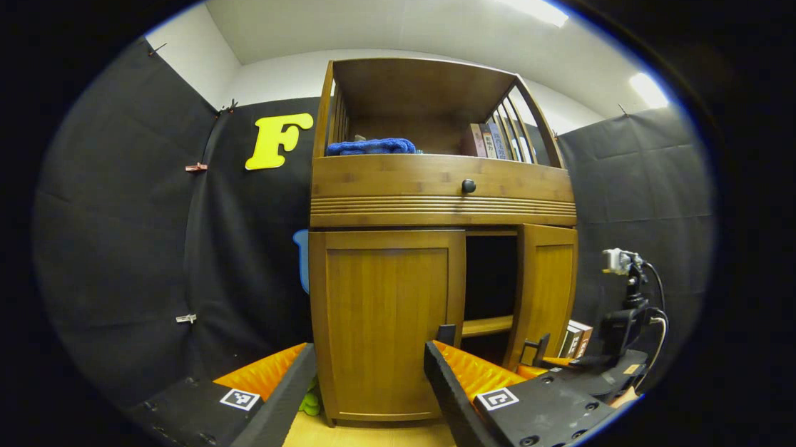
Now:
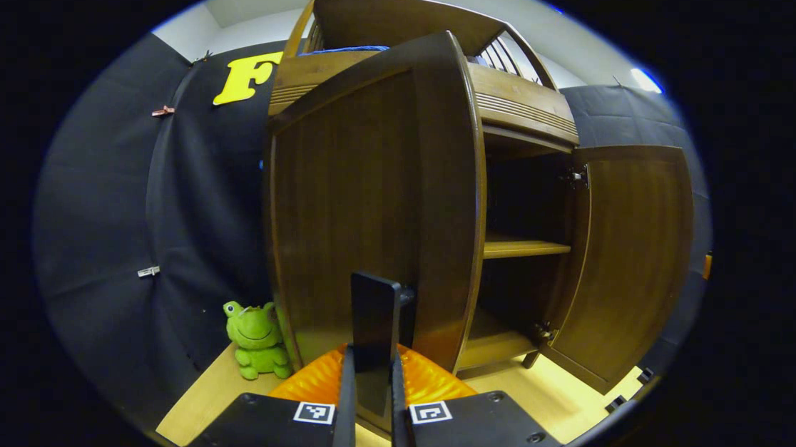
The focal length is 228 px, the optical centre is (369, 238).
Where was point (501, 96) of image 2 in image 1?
[504, 195]
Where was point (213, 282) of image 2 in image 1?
[248, 335]
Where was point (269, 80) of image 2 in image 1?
[298, 151]
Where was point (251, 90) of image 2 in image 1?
[281, 158]
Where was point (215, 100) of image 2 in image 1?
[247, 165]
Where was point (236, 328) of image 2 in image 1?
hidden
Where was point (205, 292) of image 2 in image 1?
[240, 343]
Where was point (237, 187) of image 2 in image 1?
[273, 254]
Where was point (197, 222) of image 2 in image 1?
[234, 281]
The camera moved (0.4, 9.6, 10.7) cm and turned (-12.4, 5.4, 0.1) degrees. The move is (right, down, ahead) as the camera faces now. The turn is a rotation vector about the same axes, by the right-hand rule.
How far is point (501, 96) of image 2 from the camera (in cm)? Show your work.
Match in image 1: (504, 195)
Lens distortion: too large to triangulate
Depth ≈ 26.4 cm
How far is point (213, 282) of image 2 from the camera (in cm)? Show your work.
Match in image 1: (248, 335)
Lens distortion: too large to triangulate
Depth ≈ 71.7 cm
